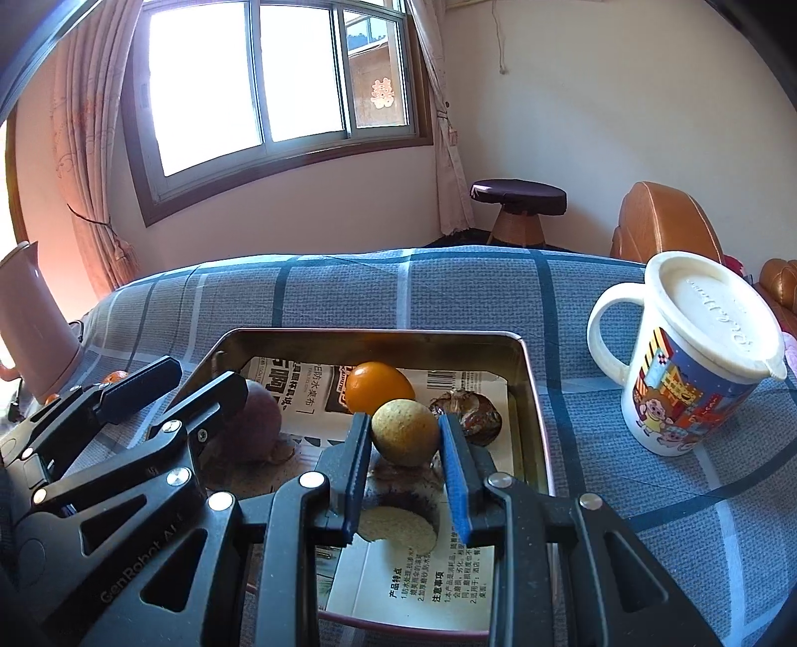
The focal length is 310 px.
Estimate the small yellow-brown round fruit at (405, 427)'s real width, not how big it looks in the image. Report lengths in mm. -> 25
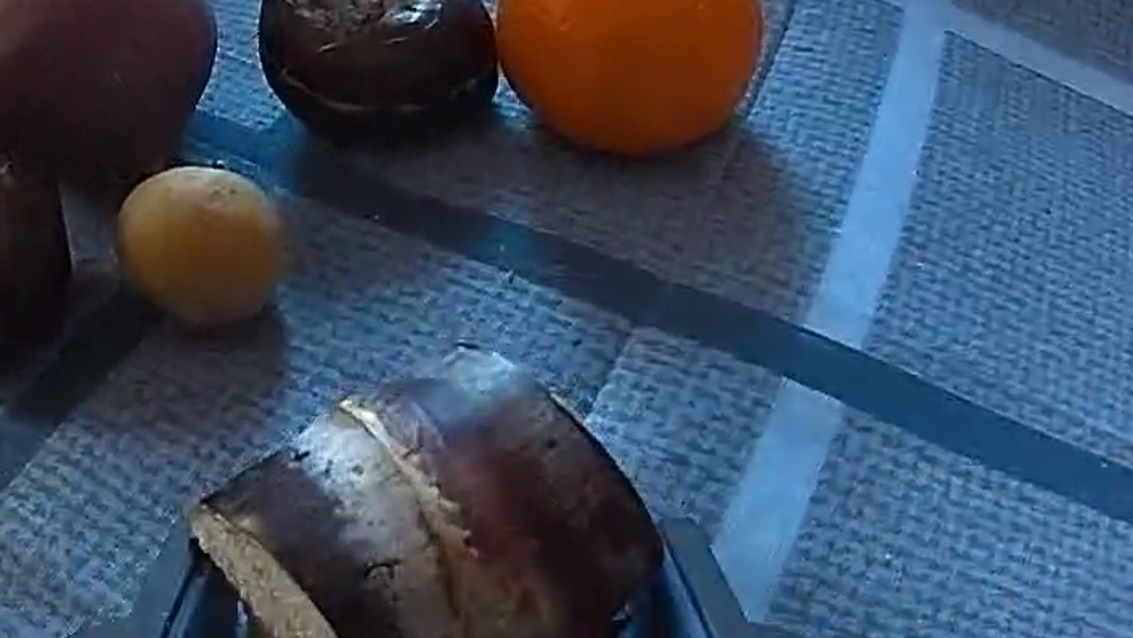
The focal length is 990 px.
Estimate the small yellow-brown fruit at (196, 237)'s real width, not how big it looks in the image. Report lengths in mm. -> 26
